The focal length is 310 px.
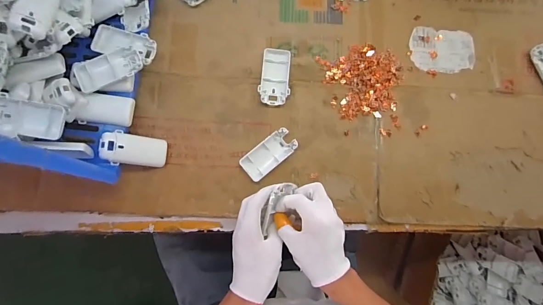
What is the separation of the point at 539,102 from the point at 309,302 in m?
0.515

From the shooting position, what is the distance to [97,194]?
0.494 meters

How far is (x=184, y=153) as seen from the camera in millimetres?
516

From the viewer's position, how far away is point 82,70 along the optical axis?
1.532 feet

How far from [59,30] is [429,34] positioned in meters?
0.586

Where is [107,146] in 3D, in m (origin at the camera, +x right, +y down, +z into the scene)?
(-0.239, -0.008, 0.458)

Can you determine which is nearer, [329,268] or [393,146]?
[329,268]

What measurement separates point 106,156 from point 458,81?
586mm

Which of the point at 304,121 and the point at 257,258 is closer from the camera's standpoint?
the point at 257,258

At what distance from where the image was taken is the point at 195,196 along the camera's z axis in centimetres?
51.0

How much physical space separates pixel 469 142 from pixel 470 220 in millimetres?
129

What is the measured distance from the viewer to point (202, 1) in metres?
0.547

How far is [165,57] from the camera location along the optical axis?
1.749 ft

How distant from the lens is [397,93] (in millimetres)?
535

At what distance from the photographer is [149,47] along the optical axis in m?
0.490

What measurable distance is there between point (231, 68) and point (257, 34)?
0.077 metres

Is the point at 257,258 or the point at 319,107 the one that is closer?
the point at 257,258

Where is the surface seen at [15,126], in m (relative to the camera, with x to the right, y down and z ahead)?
(-0.321, -0.032, 0.394)

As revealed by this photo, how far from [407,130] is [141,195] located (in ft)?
1.476

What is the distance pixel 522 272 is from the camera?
737 mm

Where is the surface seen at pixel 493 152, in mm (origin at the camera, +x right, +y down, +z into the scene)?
(375, 0, 532)
